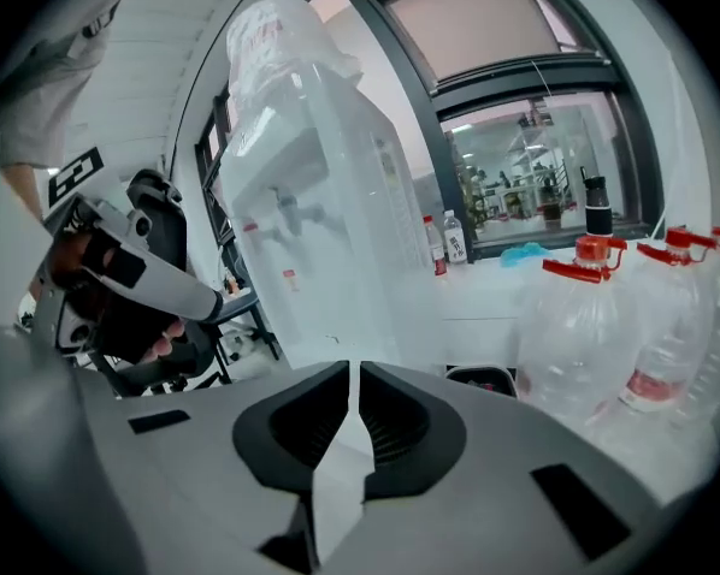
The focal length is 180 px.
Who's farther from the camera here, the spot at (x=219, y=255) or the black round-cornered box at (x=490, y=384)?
The spot at (x=219, y=255), I'd say.
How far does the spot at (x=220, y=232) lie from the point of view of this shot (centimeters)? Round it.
Depth: 198 cm.
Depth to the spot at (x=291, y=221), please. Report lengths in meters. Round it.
That's 0.20 m.
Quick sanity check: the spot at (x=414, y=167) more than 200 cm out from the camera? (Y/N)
N
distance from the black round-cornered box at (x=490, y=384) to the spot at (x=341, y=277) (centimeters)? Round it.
Looks like 50 cm.
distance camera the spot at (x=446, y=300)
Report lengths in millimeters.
Roughly 528 mm.
